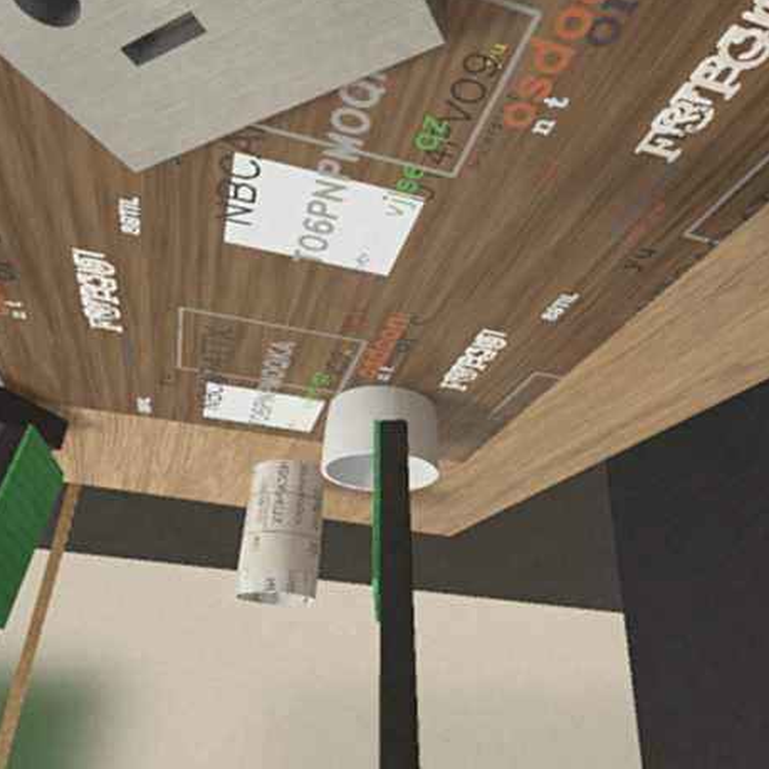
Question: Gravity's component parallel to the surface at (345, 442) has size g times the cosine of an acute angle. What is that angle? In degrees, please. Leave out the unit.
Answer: 1

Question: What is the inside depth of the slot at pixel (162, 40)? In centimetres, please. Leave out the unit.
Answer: 1

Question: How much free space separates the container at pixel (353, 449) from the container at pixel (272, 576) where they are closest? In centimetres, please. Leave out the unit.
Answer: 8

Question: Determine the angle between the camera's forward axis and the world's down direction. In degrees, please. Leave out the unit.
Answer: 63

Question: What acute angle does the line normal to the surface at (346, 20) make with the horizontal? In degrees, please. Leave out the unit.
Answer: 90

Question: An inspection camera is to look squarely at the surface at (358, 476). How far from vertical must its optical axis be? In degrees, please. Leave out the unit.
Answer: 89

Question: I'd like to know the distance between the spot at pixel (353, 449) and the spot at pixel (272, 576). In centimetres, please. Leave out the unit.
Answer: 14

